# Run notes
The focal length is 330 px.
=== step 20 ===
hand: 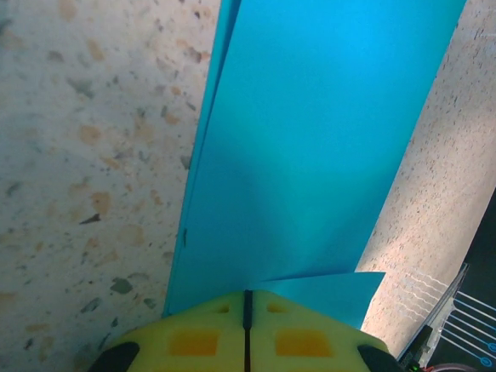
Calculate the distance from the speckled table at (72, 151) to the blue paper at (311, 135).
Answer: about 0.058 meters
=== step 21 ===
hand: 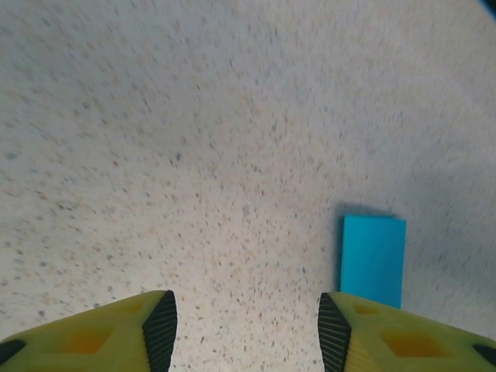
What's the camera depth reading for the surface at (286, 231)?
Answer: about 0.266 meters
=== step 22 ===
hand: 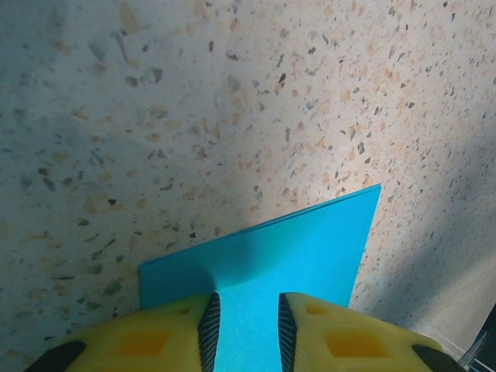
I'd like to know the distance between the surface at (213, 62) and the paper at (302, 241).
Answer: about 0.066 meters
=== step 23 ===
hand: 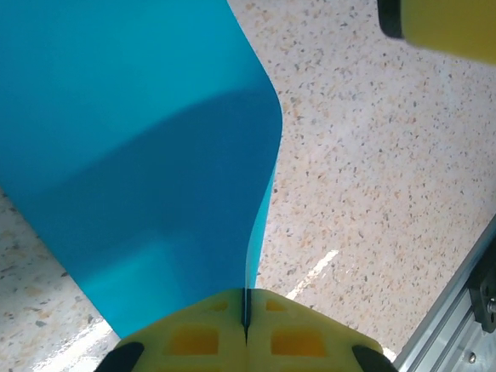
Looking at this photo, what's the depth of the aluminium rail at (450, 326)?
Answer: about 0.286 meters
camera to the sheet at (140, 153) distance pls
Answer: about 0.120 meters
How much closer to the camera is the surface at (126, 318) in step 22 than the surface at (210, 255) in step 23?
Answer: 0.069 meters
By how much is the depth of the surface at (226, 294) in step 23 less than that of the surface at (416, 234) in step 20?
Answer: 0.141 meters
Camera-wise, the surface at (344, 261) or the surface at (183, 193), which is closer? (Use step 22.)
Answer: the surface at (183, 193)
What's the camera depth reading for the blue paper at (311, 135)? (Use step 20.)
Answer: about 0.087 meters
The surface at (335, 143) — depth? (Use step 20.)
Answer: about 0.097 meters
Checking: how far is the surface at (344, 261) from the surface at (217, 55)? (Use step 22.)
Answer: about 0.099 meters
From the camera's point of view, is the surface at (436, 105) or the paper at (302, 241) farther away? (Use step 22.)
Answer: the surface at (436, 105)
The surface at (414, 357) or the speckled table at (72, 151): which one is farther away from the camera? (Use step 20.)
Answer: the surface at (414, 357)
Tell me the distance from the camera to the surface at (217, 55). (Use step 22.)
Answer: about 0.065 meters
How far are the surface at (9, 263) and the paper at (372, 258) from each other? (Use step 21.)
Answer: about 0.265 meters
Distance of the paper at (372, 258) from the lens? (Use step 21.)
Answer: about 0.291 meters
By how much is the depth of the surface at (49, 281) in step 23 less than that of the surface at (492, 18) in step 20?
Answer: 0.065 meters
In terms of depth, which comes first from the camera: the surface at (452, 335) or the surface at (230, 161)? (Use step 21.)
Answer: the surface at (452, 335)
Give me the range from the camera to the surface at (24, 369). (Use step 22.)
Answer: about 0.065 meters
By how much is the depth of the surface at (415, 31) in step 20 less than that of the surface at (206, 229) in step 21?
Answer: 0.121 meters
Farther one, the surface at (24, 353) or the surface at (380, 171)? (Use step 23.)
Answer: the surface at (380, 171)
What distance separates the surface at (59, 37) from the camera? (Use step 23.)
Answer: about 0.103 meters
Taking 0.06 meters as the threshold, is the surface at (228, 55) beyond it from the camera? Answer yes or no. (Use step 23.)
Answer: yes
